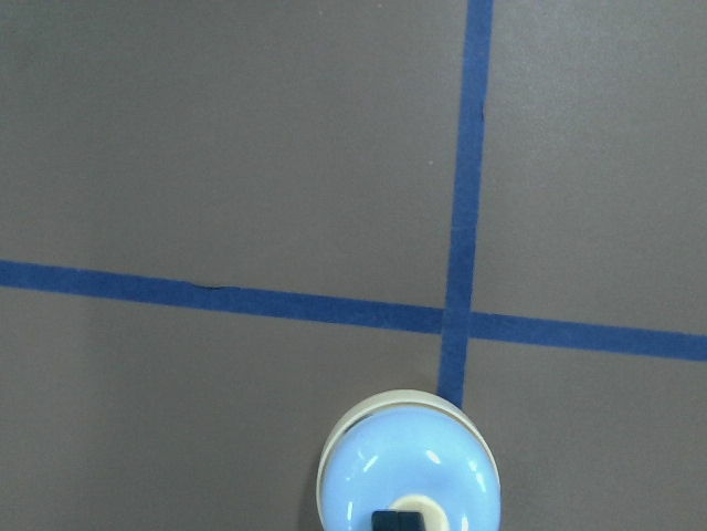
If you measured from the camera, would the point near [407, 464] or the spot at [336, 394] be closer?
point near [407, 464]
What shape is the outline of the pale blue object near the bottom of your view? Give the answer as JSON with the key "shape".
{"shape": "round"}
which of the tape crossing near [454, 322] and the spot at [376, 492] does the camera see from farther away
tape crossing near [454, 322]
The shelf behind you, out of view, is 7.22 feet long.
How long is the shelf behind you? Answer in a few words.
7.22 feet
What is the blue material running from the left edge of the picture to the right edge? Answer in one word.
Tape
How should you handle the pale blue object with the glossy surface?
Touch it gently, since its shiny surface could be slippery or easily scratched.
